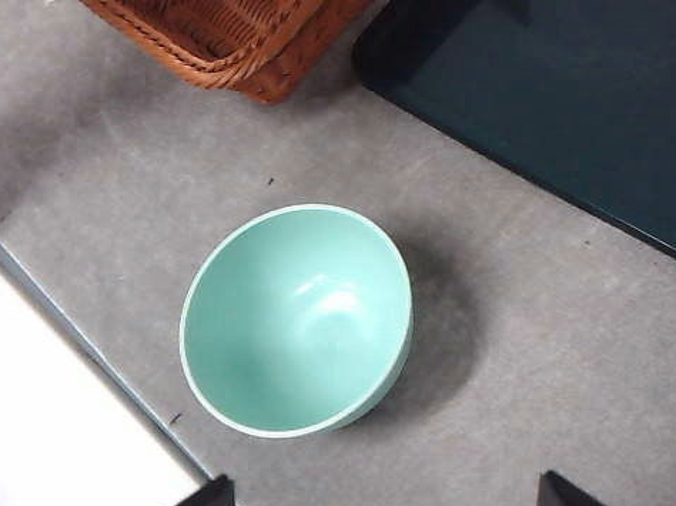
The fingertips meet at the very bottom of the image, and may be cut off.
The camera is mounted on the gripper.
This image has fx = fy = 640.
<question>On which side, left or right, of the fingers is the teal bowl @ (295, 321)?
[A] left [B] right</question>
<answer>[A] left</answer>
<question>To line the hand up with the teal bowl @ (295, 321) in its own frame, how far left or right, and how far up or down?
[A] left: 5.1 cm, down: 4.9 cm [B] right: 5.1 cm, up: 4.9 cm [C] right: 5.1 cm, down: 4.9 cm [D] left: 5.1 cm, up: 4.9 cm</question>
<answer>[A] left: 5.1 cm, down: 4.9 cm</answer>
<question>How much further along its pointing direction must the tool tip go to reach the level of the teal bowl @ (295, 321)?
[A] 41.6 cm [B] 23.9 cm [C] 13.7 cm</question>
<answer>[B] 23.9 cm</answer>
